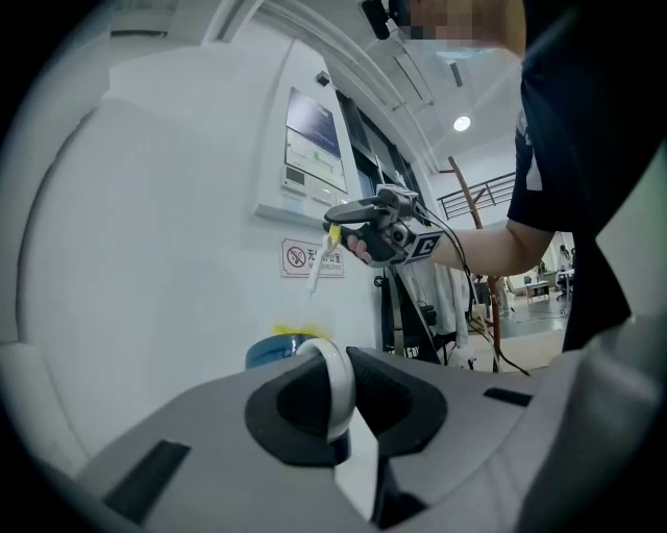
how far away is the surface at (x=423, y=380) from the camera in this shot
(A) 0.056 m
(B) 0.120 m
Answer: A
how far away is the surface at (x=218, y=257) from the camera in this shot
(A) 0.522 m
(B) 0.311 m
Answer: B
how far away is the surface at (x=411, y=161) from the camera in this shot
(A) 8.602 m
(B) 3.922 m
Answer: B
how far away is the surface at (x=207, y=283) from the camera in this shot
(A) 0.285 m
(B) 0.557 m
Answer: A
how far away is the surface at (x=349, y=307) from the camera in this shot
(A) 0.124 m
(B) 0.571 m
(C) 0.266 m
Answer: B
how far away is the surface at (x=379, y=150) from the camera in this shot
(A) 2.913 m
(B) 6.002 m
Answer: A
